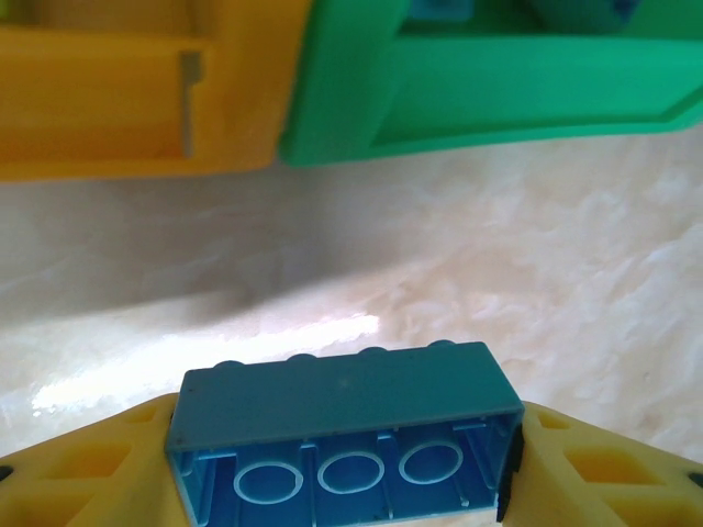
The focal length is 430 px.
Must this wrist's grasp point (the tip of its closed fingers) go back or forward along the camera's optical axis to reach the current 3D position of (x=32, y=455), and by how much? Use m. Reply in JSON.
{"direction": "back", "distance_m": 0.026}

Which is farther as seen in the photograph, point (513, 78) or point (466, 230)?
point (466, 230)

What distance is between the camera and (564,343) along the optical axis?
18.4 centimetres

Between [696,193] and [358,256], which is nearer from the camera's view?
[358,256]

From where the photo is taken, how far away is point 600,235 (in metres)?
0.17

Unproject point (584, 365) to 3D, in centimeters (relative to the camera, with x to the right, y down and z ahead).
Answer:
(11.0, 4.5, 19.5)

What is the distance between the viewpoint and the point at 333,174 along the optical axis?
0.12 metres

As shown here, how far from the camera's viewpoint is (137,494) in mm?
68

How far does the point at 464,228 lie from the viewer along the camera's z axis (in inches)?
5.69

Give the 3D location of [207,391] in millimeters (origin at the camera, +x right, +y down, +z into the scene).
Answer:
(-27, 25, 86)

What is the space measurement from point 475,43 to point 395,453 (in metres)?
0.07

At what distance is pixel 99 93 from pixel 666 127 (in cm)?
13.5

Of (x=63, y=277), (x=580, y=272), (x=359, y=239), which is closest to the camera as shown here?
(x=63, y=277)

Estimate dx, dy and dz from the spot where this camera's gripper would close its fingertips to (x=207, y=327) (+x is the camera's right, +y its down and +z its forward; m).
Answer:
(-0.040, -0.017, 0.030)

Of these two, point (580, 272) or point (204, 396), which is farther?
point (580, 272)

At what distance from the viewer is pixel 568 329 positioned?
0.598ft

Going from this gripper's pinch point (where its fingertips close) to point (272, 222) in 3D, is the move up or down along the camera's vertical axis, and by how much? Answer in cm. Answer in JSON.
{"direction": "up", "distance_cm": 4.7}

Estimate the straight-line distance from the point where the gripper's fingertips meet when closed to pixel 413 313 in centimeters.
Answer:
6.3

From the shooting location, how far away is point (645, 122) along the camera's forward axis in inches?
4.38

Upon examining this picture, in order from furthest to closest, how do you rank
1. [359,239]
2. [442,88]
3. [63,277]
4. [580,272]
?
1. [580,272]
2. [359,239]
3. [63,277]
4. [442,88]

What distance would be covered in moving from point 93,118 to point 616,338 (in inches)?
8.54

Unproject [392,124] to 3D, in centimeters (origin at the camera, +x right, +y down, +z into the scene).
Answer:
(0.9, -2.7, 8.1)

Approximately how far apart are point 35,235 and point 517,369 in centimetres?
17.2

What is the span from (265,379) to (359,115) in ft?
0.18

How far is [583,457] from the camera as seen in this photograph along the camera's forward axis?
0.227ft

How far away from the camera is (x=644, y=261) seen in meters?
0.18

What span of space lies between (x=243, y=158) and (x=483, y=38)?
0.05 meters
